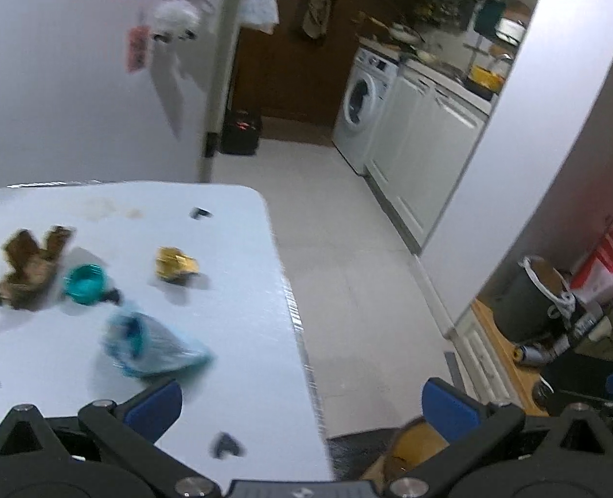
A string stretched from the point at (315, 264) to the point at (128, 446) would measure 5.3 feet.
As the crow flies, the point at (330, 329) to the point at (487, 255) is 2.3 feet.
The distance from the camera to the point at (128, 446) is 0.2 feet.
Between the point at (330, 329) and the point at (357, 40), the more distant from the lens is the point at (357, 40).
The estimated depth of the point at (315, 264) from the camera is 5.5 feet.
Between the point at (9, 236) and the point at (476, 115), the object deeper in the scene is the point at (476, 115).
